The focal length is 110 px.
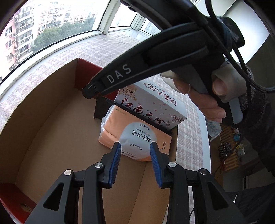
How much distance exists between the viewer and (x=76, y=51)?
0.322 m

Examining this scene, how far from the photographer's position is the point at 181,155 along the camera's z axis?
0.952ft

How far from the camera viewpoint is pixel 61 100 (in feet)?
0.650

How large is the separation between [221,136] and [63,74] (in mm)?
3323

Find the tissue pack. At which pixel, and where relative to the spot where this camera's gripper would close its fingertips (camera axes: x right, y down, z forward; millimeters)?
[135,133], offset (0, -8, 38)

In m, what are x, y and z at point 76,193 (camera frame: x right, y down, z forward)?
(-0.046, 0.059, 0.057)

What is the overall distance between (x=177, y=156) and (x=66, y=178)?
11.59 inches

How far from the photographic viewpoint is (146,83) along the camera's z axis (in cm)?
17.2

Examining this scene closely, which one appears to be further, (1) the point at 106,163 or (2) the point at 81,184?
(1) the point at 106,163

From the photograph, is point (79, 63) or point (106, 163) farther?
point (79, 63)

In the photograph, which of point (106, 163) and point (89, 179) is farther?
point (106, 163)

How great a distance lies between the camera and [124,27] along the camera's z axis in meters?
0.766

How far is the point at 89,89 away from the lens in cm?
12.3

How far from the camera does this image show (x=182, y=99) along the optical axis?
0.466 meters

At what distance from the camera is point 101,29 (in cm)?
48.0

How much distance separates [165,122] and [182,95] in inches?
14.30

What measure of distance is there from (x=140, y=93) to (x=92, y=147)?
140 mm

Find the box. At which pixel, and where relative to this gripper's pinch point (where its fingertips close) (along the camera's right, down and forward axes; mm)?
[51,120], offset (-180, -27, 42)

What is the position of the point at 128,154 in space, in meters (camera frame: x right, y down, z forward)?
(-0.014, 0.072, 0.194)
